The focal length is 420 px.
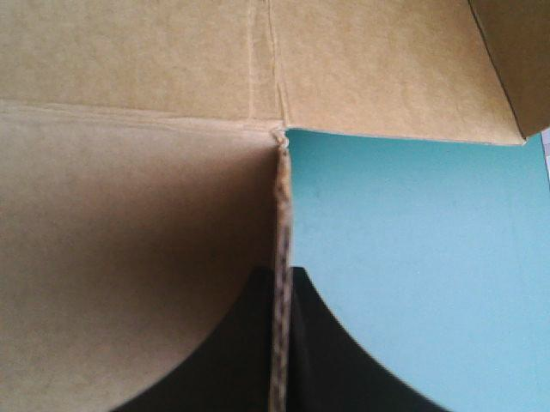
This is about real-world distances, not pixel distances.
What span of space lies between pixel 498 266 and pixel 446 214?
0.060 metres

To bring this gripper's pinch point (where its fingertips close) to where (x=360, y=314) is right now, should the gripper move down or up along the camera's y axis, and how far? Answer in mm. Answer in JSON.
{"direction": "down", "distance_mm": 42}

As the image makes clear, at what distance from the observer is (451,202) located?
0.290 m

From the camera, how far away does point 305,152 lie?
24.0 centimetres

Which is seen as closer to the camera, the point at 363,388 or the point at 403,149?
the point at 363,388

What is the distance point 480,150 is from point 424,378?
0.161m

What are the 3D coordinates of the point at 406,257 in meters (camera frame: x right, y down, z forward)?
(0.083, 0.045, 0.267)

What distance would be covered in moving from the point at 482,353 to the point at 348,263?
0.123m

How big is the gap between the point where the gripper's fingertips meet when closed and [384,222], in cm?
15.5

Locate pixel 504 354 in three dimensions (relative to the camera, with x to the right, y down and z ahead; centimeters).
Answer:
(15.8, 11.6, 29.4)

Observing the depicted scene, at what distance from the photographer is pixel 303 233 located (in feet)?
0.768

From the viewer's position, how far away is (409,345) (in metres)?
0.258

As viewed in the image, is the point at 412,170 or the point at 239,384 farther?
the point at 412,170

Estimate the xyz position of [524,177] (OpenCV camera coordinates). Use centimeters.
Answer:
(19.1, -0.7, 32.7)

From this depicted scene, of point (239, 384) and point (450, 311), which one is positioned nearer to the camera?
point (239, 384)

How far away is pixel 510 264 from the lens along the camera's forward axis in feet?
1.010

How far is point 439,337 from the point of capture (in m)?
0.270

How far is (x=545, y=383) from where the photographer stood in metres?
0.312

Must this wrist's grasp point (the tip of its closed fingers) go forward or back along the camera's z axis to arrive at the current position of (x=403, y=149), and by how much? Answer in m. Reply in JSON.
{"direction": "forward", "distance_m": 0.153}

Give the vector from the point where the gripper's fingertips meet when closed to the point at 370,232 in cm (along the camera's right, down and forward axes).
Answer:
(5.7, -0.4, 13.5)

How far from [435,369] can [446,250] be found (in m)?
0.075

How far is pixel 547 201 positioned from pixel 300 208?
22.4cm

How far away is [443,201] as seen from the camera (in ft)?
0.940

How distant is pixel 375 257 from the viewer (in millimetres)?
256

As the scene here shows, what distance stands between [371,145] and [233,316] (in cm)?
19.4
